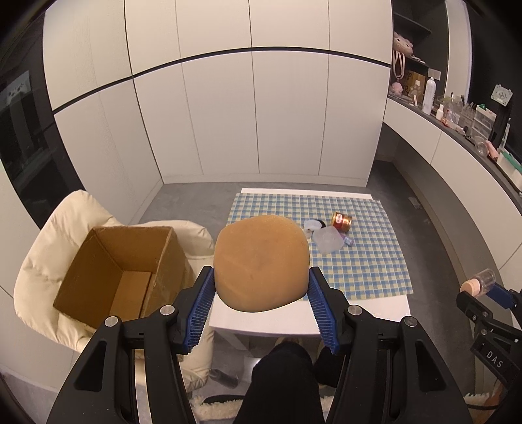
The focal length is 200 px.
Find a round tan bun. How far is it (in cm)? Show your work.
Pixel: (261, 256)
Edges: (214, 266), (309, 260)
Apparent span = sqrt((309 - 214)^2 + (266 - 260)^2) = 95 px
Real span: about 5.6 cm
Depth = focal length * real span / apparent span = 200 * 5.6 / 95 = 11.8 cm
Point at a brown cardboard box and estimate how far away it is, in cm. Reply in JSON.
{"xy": [126, 273], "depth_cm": 57.5}
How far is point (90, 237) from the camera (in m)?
0.43
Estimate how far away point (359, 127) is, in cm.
118.2
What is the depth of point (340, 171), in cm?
147.3
